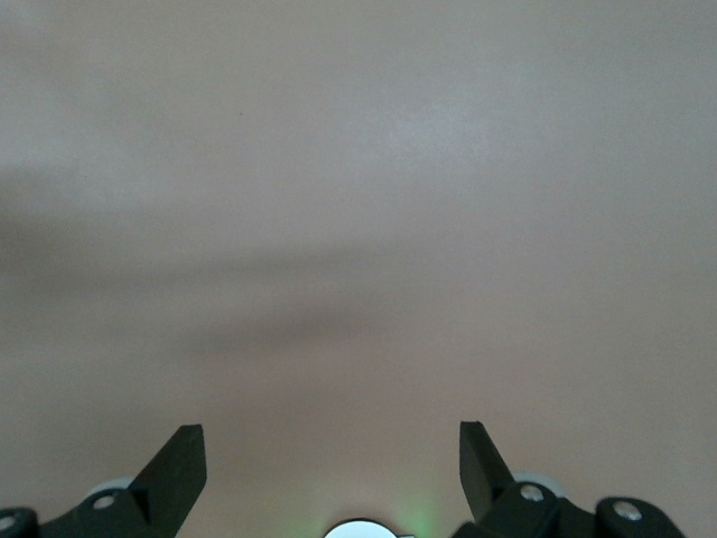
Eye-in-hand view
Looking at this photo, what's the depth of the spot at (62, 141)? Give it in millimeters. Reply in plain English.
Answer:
The spot at (62, 141) appears at a camera distance of 619 millimeters.
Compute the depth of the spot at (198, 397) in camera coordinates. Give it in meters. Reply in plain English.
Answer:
Looking through the camera, the spot at (198, 397) is about 0.696 meters away.
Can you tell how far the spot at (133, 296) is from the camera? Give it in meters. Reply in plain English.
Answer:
Along the camera's viewing axis, the spot at (133, 296) is 0.665 meters out.
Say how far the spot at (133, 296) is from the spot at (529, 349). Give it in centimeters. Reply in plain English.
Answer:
The distance from the spot at (133, 296) to the spot at (529, 349) is 61.4 centimeters.
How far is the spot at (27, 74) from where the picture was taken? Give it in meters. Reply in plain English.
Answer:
Along the camera's viewing axis, the spot at (27, 74) is 0.601 meters out.
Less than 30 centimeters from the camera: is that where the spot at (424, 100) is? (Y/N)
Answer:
N
